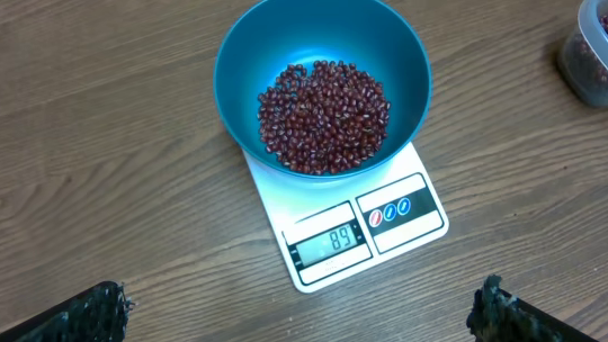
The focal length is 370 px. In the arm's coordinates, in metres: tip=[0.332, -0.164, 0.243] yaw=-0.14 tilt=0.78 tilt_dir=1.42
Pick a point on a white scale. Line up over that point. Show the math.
White scale: at (359, 224)
Going straight down, the gripper lands at: (299, 298)
Offset right in the image ≈ 0.053 m
Offset up in the image ≈ 0.065 m
Image right, in the arm's axes = (cos(yaw), sin(yaw)) = (cos(-0.14), sin(-0.14)) = (0.990, -0.140)
Image up, in the arm's axes = (-sin(yaw), cos(yaw)) = (0.140, 0.990)
Move = offset right · image right + offset up · image up = 0.053 · (0.990, -0.140) + 0.065 · (0.140, 0.990) = (0.062, 0.057) m
New position = tip + move = (0.332, -0.164) + (0.062, 0.057) = (0.394, -0.107) m
Length of the move = √(0.062² + 0.057²) = 0.084 m
Lined up to begin with (within 0.02 m)? 0.084 ≥ 0.02, so no
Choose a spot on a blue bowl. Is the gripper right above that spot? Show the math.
Blue bowl: at (321, 78)
Going straight down, the gripper lands at: (299, 298)
Offset right in the image ≈ 0.017 m
Offset up in the image ≈ 0.196 m
Image right, in the arm's axes = (cos(yaw), sin(yaw)) = (cos(-0.14), sin(-0.14)) = (0.990, -0.140)
Image up, in the arm's axes = (-sin(yaw), cos(yaw)) = (0.140, 0.990)
Move = offset right · image right + offset up · image up = 0.017 · (0.990, -0.140) + 0.196 · (0.140, 0.990) = (0.044, 0.192) m
New position = tip + move = (0.332, -0.164) + (0.044, 0.192) = (0.376, 0.028) m
Length of the move = √(0.044² + 0.192²) = 0.197 m
Lined up (within 0.02 m)? 0.197 ≥ 0.02, so no
